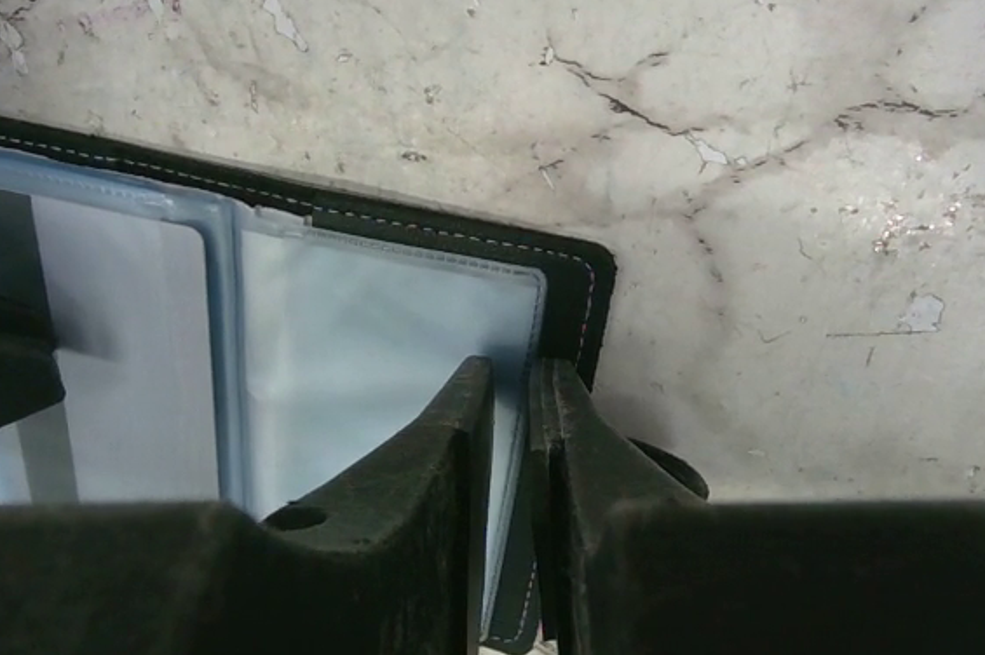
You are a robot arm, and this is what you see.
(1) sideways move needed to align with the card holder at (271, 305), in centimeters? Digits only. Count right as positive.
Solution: -5.0
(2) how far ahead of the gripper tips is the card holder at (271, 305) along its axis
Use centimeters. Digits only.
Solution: 1.3
